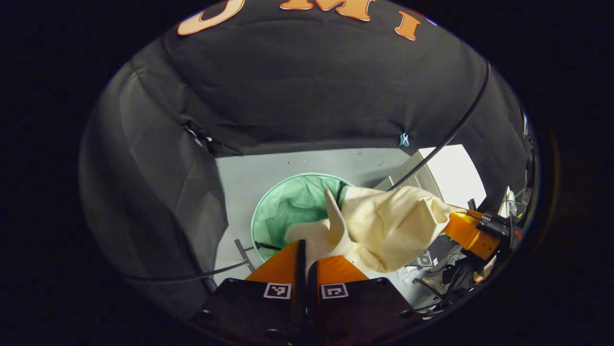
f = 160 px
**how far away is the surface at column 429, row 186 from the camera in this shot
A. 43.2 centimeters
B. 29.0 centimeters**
A.

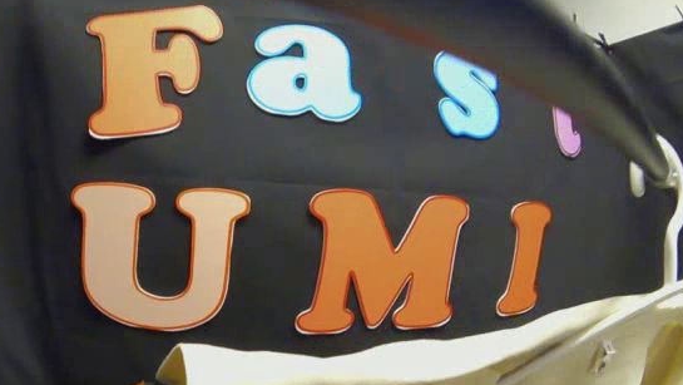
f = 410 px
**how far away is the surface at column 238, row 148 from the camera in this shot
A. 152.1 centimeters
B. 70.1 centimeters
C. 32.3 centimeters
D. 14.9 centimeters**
B.

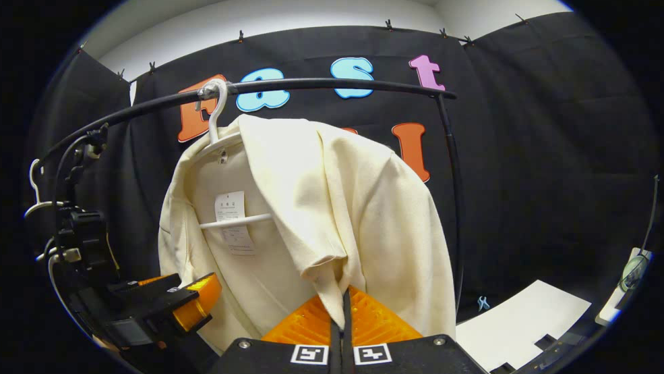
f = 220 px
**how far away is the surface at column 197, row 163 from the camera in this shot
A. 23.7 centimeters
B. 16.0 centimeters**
A.

